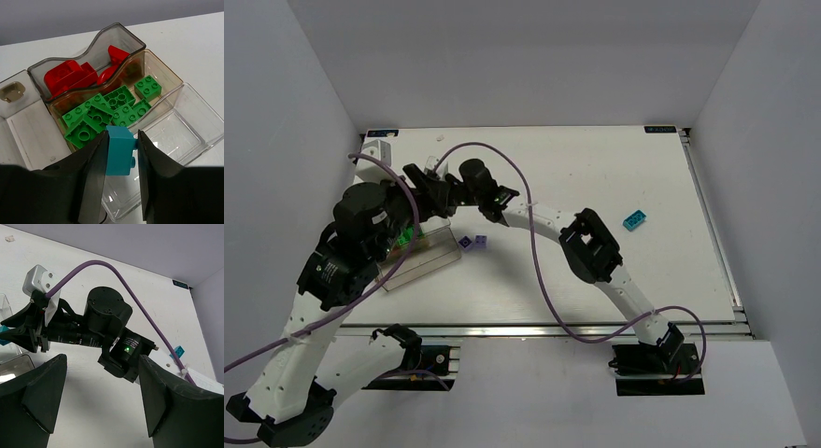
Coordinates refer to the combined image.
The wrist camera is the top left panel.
How much is the width of the tan block @ [11, 91] in inches?
Just about 1.5 inches.

Camera-to-tan block @ [11, 91] range in inches?
The tan block @ [11, 91] sits about 10.6 inches away.

The teal brick @ [119, 144] is how far from the camera in inches?
Approximately 5.3 inches.

How far off is the green bricks @ [105, 114] from whoever took this picture in inches?
Its depth is about 9.1 inches.

